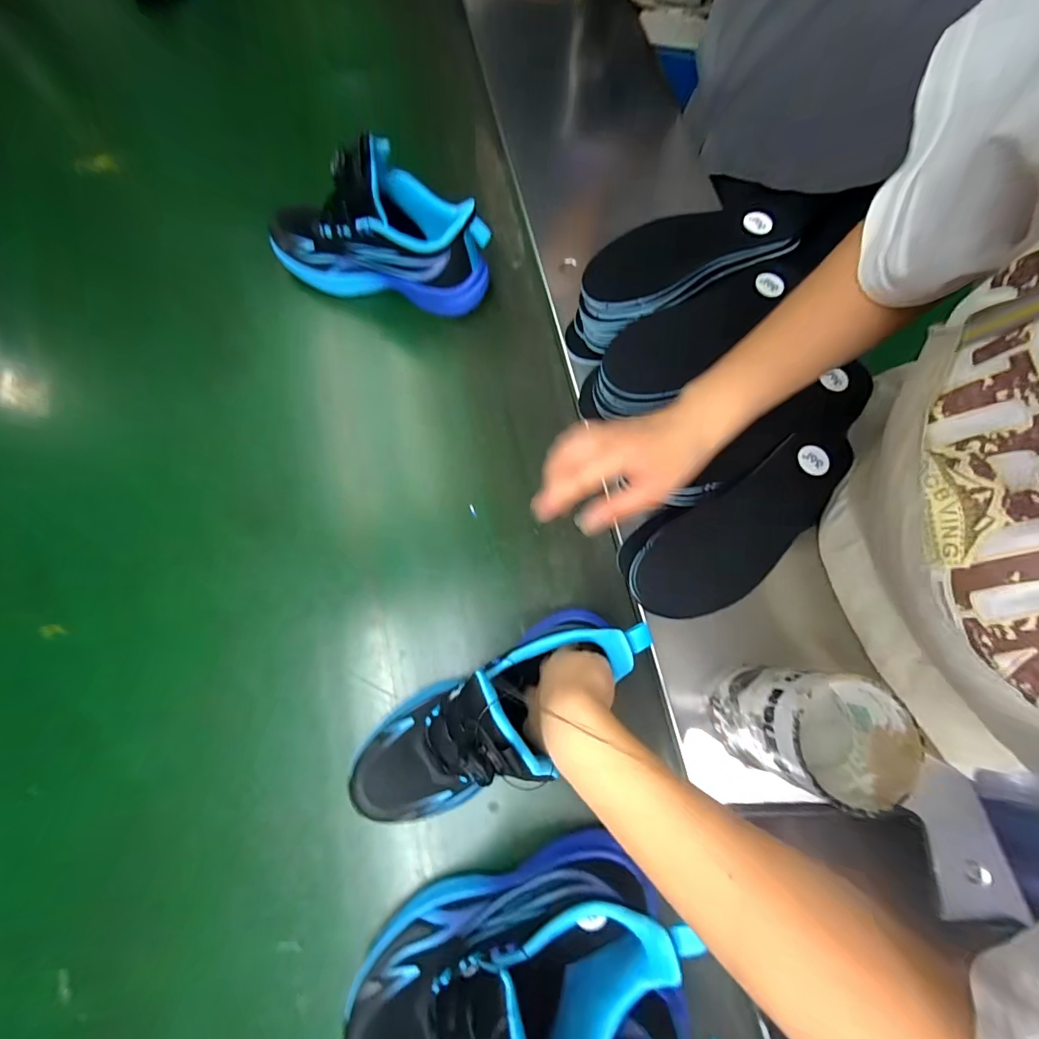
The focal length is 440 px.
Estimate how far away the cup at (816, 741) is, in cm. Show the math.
Opposite edges: (717, 685), (919, 779)
True size across the view: about 16.6 cm
Size in pixels = sqrt((919 - 717)^2 + (779 - 685)^2) = 223 px
Distance from the camera = focal length * true size / size in pixels = 440 * 16.6 / 223 = 32.8 cm
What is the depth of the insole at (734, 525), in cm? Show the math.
Opposite edges: (628, 588), (851, 461)
True size across the view: about 21.9 cm
Size in pixels = sqrt((851 - 628)^2 + (588 - 461)^2) = 257 px
Distance from the camera = focal length * true size / size in pixels = 440 * 21.9 / 257 = 37.5 cm
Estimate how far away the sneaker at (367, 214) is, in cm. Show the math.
Opposite edges: (297, 207), (458, 318)
True size across the view: about 20.8 cm
Size in pixels = sqrt((458 - 297)^2 + (318 - 207)^2) = 196 px
Distance from the camera = focal length * true size / size in pixels = 440 * 20.8 / 196 = 46.7 cm
